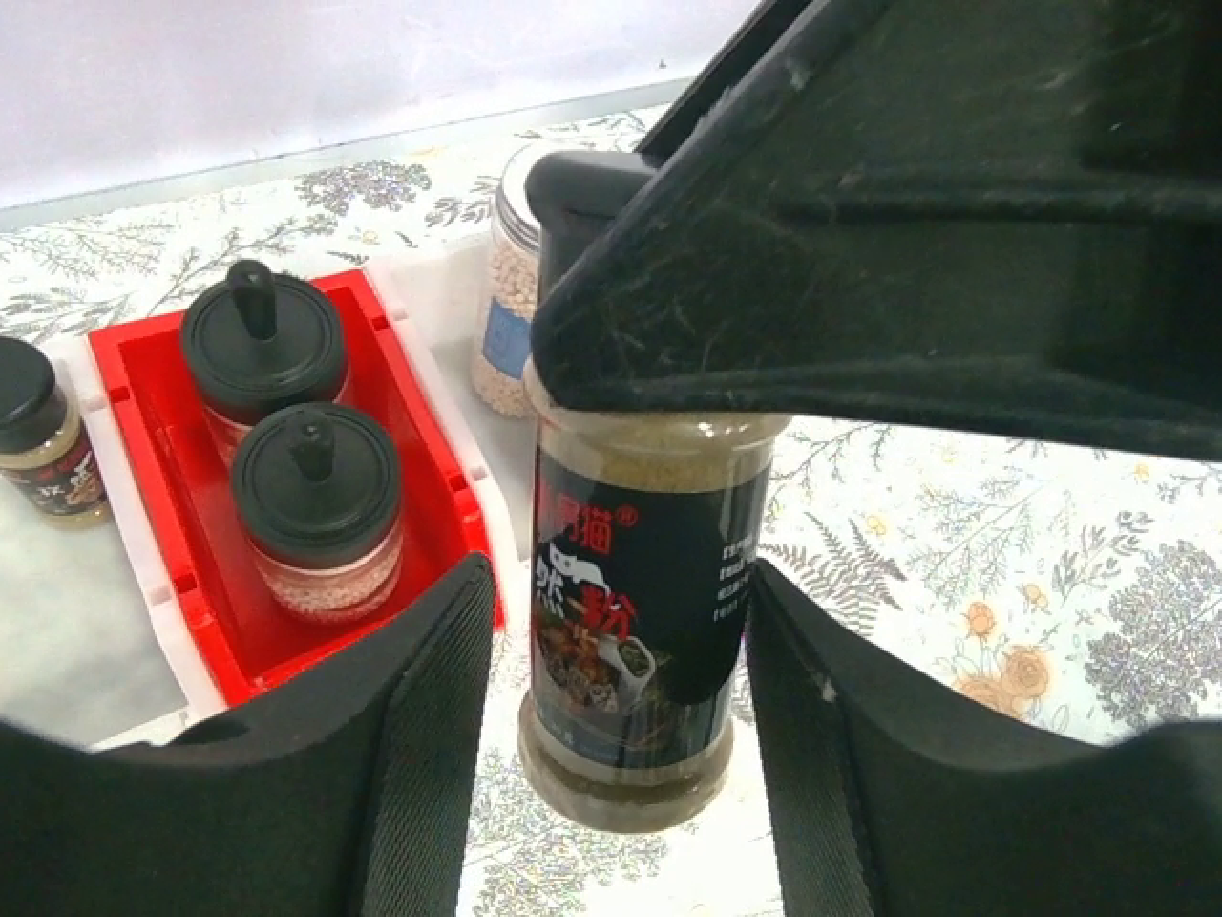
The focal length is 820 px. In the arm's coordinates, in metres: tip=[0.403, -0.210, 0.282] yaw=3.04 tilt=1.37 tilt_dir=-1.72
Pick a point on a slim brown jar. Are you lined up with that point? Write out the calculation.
Slim brown jar: at (650, 478)
Spot straight below the gripper: (622, 570)
Offset right in the image ≈ -0.007 m, after correcting for the viewing angle (in raw pixels, the point is right of the landing spot)
Offset up in the image ≈ -0.004 m
Image right, in the arm's axes = (cos(yaw), sin(yaw)) = (cos(3.04), sin(3.04)) = (-0.995, 0.101)
Image up, in the arm's axes = (-sin(yaw), cos(yaw)) = (-0.101, -0.995)
Move = offset right · image right + offset up · image up = -0.007 · (-0.995, 0.101) + (-0.004) · (-0.101, -0.995) = (0.007, 0.003) m
Goal = tip + move = (0.403, -0.210) + (0.007, 0.003) = (0.410, -0.207) m
Length of the move = √(0.007² + 0.003²) = 0.008 m
Lined up (within 0.02 m)? 0.008 < 0.02, so yes
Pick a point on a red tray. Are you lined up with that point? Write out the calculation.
Red tray: at (262, 648)
Spot straight below the gripper: (622, 570)
Offset right in the image ≈ -0.107 m
Offset up in the image ≈ 0.048 m, after correcting for the viewing angle (in raw pixels, the point is below the landing spot)
Image right, in the arm's axes = (cos(yaw), sin(yaw)) = (cos(3.04), sin(3.04)) = (-0.995, 0.101)
Image up, in the arm's axes = (-sin(yaw), cos(yaw)) = (-0.101, -0.995)
Move = offset right · image right + offset up · image up = -0.107 · (-0.995, 0.101) + 0.048 · (-0.101, -0.995) = (0.102, -0.059) m
Goal = tip + move = (0.403, -0.210) + (0.102, -0.059) = (0.505, -0.269) m
Length of the move = √(0.102² + (-0.059)²) = 0.118 m
Lined up (within 0.02 m)? 0.118 ≥ 0.02, so no
